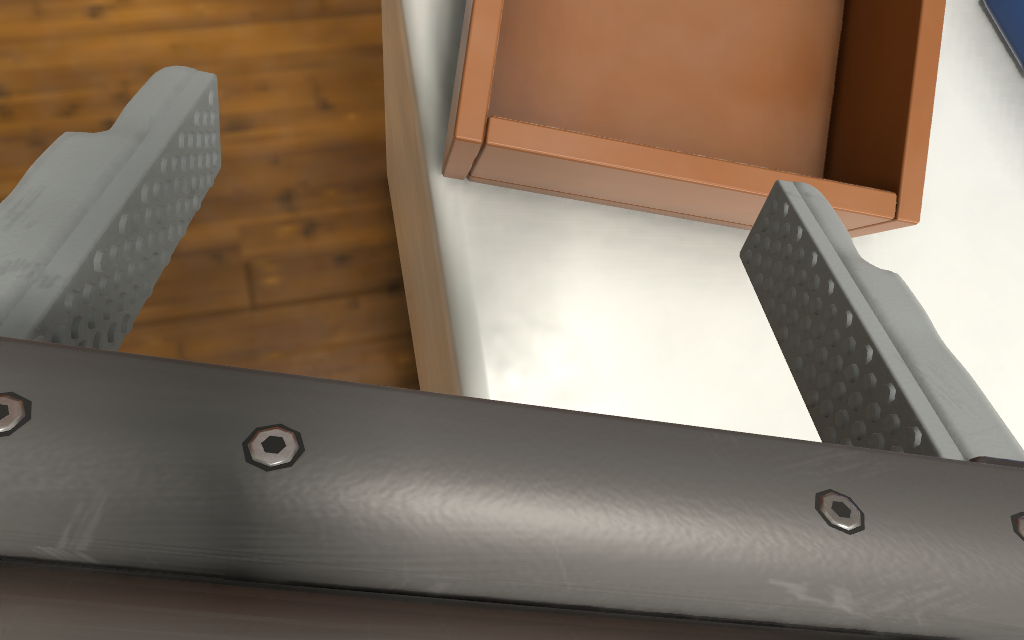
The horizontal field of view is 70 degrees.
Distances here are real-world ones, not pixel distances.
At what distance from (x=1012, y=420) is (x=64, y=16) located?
1.29m

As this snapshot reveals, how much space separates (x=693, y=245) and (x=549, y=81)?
0.351 feet

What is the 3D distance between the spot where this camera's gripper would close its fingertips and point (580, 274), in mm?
210

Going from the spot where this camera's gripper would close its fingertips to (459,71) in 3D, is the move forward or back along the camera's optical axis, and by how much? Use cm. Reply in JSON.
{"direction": "forward", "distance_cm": 15.7}

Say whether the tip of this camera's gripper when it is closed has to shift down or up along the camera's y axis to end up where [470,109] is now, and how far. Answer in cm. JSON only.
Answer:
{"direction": "up", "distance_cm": 5.0}

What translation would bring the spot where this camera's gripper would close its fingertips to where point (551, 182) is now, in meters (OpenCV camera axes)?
(0.019, -0.031, 0.177)

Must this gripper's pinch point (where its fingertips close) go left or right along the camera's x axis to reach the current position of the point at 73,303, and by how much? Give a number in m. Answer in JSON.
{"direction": "left", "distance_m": 0.051}

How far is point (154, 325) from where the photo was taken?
1123mm

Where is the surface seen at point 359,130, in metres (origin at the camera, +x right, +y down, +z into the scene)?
(-0.245, -0.304, 1.177)

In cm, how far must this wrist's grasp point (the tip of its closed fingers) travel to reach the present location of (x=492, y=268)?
20.1

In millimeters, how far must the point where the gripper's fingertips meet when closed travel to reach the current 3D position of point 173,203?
62

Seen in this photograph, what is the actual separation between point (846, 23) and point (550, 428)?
37.6 centimetres

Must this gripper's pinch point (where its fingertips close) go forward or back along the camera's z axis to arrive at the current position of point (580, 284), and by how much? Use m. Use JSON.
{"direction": "forward", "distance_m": 0.207}

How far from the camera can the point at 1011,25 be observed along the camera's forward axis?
38.5cm

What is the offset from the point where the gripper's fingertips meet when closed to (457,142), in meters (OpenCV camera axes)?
(-0.019, -0.038, 0.133)

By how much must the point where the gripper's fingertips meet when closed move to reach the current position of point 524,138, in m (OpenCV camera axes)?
(0.007, -0.040, 0.133)

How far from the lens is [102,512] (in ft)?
0.17

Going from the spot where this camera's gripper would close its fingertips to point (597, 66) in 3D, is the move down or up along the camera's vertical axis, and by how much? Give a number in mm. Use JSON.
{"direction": "up", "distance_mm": 90}

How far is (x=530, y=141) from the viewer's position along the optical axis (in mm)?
283

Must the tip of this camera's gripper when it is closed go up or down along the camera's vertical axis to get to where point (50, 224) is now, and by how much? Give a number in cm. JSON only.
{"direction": "down", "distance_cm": 1.8}
